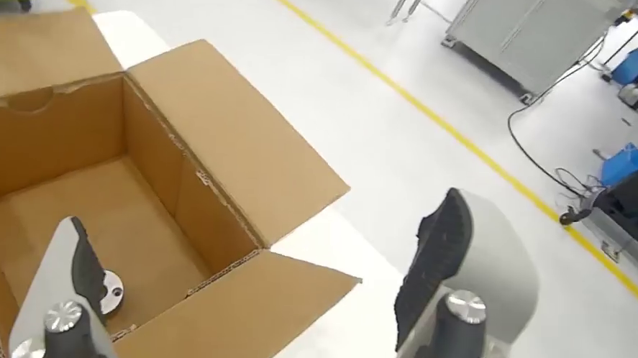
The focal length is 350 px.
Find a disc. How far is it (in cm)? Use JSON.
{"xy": [113, 290], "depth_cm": 40.9}
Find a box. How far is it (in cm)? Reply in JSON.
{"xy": [39, 148], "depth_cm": 44.2}
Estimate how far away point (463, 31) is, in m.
3.012
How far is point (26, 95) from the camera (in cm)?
38.1
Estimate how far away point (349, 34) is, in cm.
258.9
